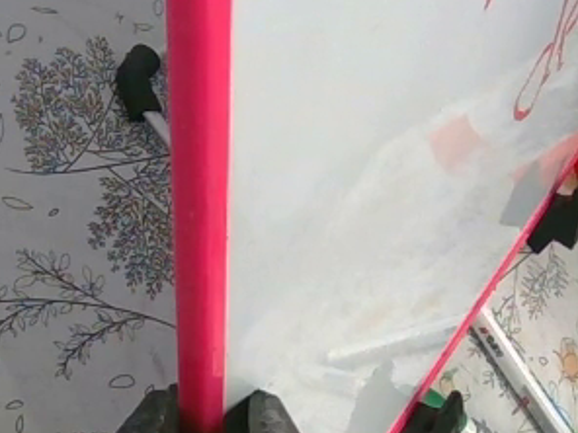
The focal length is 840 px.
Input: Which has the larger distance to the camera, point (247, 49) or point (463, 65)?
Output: point (463, 65)
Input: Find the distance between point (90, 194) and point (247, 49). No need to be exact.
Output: 17 centimeters
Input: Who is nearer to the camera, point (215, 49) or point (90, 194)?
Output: point (215, 49)
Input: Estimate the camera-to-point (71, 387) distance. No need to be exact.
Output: 23 centimeters
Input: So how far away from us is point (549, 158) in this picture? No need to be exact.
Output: 34 centimeters
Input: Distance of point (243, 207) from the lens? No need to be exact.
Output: 11 centimeters
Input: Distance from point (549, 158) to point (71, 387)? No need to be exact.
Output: 21 centimeters
